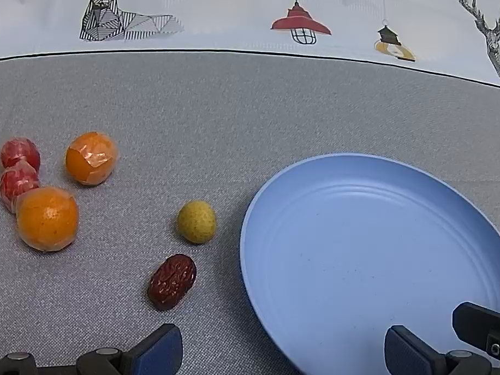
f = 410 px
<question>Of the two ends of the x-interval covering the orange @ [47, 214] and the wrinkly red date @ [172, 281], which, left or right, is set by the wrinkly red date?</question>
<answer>right</answer>
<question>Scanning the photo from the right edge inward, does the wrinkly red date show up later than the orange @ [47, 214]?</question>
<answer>no</answer>
